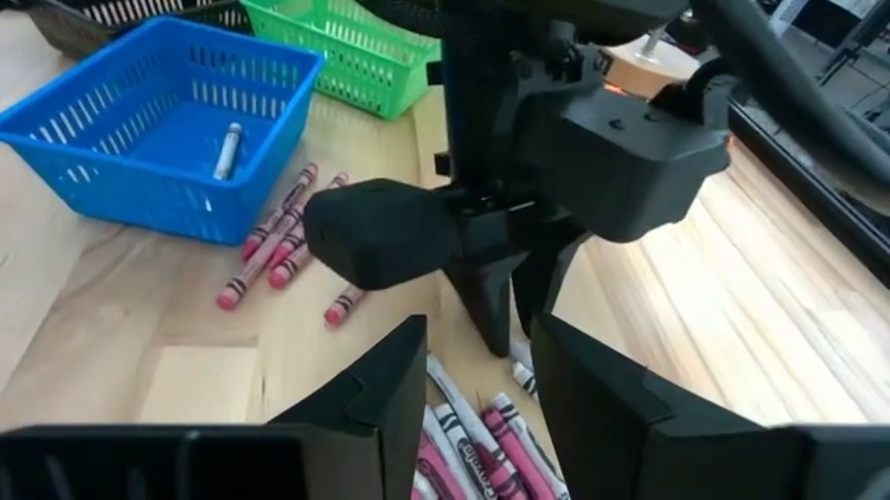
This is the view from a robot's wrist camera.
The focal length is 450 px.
Prompt: Which way is the blue tray located at (155,127), left or right of the gripper jaws?
(A) left
(B) right
Response: A

Prompt: How far up or down in the gripper frame must the TCP shift to be aligned with the crayons located at (472,428)?
(A) down: 3.5in
(B) up: 3.5in
Response: A

Prompt: The crayons located at (472,428) — how far ahead of the fingertips along the approach axis?
(A) 2.6in
(B) 1.6in
Response: A

Prompt: Is the blue tray located at (155,127) higher or lower than the gripper's aim point in the wrist camera, and by what distance?
(A) down: 1.2in
(B) up: 1.2in
Response: B

Prompt: How far past the fingertips, in the pointing direction, is the blue tray located at (155,127)?
(A) 8.4in
(B) 5.1in
Response: A

